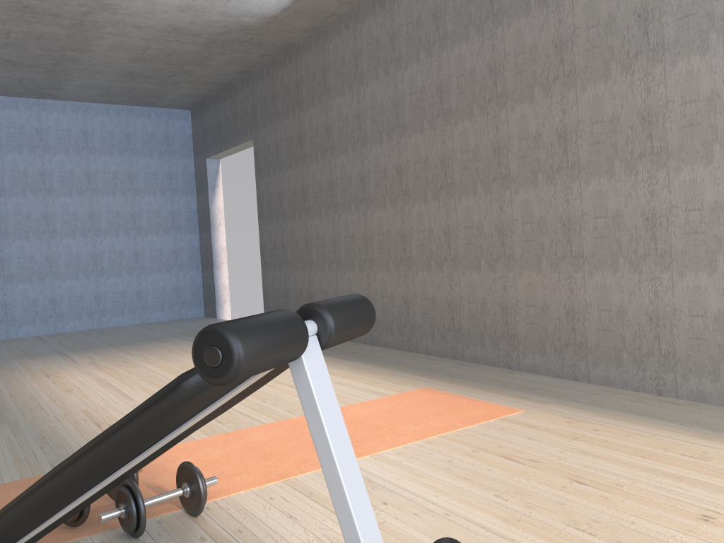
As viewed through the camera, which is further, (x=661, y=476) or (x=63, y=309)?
(x=63, y=309)

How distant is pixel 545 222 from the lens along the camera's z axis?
3.65m

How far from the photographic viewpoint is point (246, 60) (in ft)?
20.8

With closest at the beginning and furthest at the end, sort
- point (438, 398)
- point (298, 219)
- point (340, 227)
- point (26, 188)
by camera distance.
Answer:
point (438, 398) → point (340, 227) → point (298, 219) → point (26, 188)

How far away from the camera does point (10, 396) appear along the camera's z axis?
4.01m

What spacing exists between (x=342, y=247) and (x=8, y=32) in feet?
10.8

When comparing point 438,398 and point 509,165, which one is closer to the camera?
point 438,398

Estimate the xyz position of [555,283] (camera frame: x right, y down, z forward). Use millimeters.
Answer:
(1117, 71, 3622)

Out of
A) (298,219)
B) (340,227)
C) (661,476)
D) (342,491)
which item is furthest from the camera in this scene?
(298,219)

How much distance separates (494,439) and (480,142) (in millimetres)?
2099

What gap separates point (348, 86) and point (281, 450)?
3.49m

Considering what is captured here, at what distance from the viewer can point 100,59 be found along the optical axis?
6044mm

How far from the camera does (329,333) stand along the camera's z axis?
1025 mm

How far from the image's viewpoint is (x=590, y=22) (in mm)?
3315

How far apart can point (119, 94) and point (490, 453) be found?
6.56m

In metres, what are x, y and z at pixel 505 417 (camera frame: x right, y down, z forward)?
(0.67, 0.68, 2.92)

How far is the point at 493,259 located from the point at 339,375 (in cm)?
124

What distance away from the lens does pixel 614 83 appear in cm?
322

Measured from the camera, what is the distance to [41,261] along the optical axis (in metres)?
7.37

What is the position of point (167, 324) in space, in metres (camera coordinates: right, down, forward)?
(-2.39, 0.65, 7.68)

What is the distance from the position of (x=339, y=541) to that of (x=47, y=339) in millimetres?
6118

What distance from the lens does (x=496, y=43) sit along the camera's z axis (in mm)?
3858

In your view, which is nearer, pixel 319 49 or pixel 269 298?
pixel 319 49
